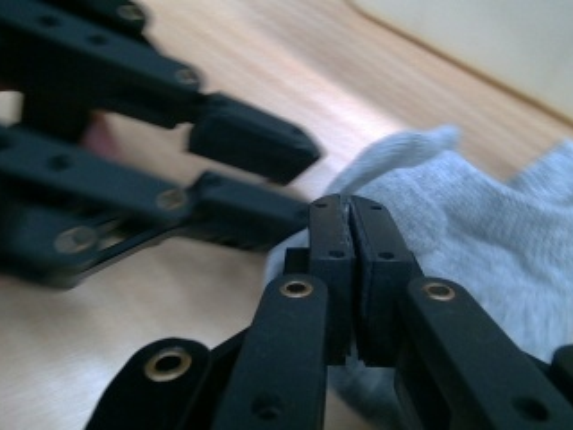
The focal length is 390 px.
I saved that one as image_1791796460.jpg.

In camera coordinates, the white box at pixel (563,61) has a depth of 5 in.
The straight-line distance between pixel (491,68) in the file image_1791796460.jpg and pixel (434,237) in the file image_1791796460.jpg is 4 in.
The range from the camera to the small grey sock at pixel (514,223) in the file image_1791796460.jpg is 4 in.
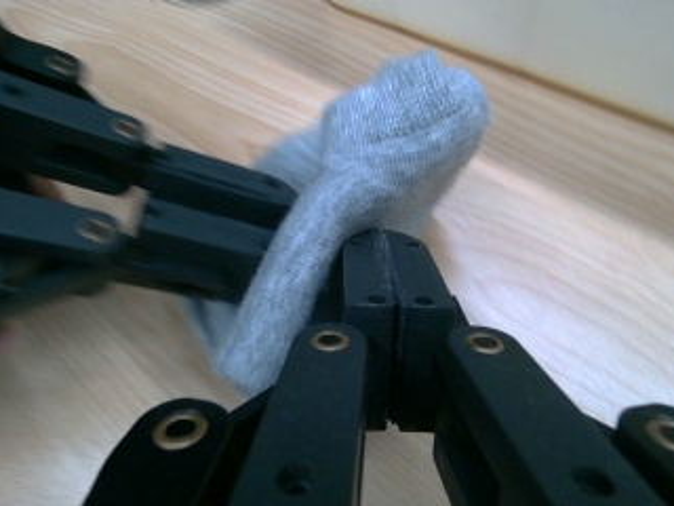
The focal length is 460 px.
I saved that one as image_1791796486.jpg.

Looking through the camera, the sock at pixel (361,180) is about 4 in away.
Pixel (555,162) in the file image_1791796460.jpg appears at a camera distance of 4 in.
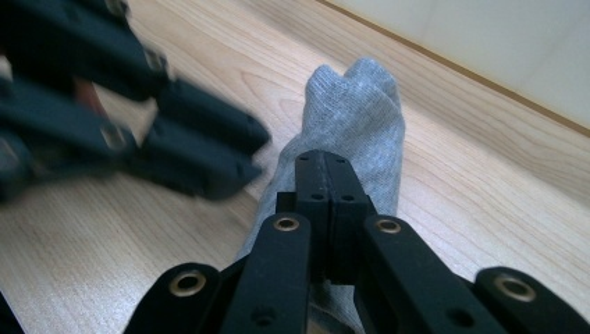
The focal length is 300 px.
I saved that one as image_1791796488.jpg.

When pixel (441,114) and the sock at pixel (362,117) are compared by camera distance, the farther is pixel (441,114).
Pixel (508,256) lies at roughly 5 in from the camera.
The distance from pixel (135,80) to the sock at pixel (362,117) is 3 in.
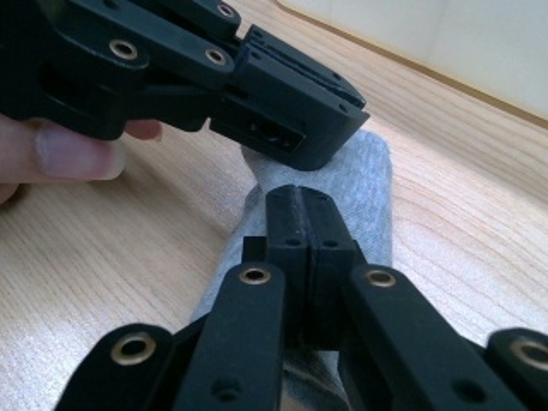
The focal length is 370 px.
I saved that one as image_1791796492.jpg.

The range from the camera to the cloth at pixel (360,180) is 4 in.
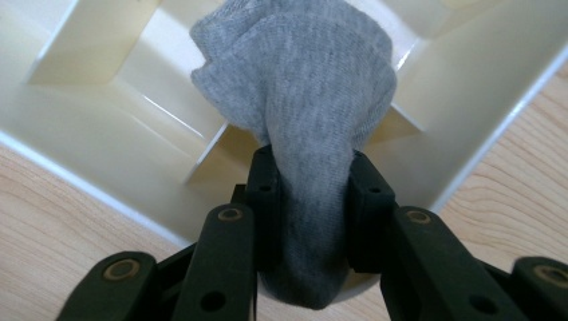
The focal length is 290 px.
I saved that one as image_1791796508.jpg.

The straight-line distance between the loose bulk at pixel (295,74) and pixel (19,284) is 7 in.
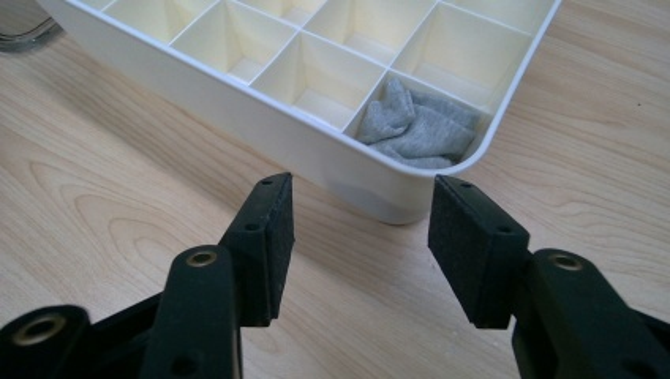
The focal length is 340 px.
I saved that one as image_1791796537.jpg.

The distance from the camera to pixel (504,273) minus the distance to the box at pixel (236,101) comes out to -3 in.
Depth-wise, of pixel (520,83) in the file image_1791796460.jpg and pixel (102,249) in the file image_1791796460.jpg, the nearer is pixel (102,249) in the file image_1791796460.jpg.
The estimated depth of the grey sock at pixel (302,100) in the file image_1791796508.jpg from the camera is 3 in.
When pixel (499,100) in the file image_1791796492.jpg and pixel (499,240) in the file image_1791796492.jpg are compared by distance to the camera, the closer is pixel (499,240) in the file image_1791796492.jpg.
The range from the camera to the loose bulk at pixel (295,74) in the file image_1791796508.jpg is 3 in.
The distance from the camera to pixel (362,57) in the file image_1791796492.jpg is 8 in.
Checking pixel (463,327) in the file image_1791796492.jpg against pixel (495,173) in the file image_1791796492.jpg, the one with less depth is pixel (463,327) in the file image_1791796492.jpg.
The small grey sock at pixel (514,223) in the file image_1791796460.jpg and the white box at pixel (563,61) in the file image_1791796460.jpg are 3 in apart.
